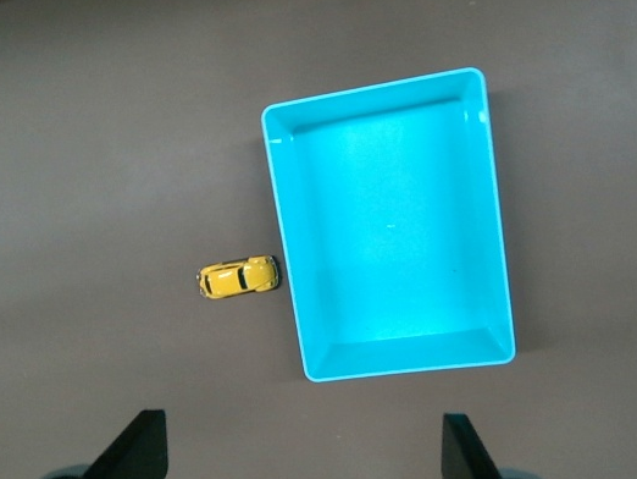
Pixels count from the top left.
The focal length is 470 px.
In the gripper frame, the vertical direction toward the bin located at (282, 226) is up.
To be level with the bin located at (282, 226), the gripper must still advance 38 cm.
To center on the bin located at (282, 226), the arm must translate left.
